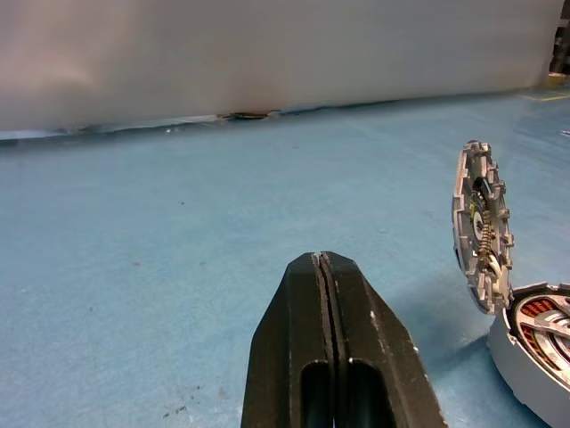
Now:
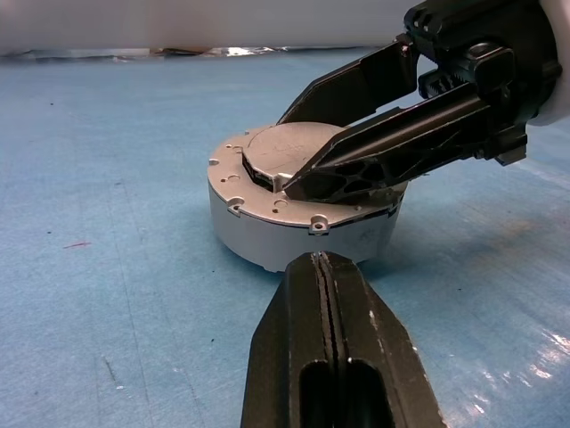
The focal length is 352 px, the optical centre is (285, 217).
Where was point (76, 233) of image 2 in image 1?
hidden
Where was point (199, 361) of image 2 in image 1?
out of view
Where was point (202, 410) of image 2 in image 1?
out of view
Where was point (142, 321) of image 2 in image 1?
out of view
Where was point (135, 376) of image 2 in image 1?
out of view
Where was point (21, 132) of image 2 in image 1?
[179, 252]
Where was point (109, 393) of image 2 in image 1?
out of view
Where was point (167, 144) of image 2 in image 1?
hidden
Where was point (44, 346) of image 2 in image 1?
out of view
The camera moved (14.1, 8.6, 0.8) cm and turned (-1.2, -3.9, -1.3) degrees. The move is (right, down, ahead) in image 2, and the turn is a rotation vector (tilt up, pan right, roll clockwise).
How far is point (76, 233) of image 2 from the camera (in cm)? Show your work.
Match in image 1: hidden, so can't triangulate
Depth ≈ 17.4 cm
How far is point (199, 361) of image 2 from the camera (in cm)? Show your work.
Match in image 1: out of view, so can't triangulate
Depth ≈ 12.1 cm
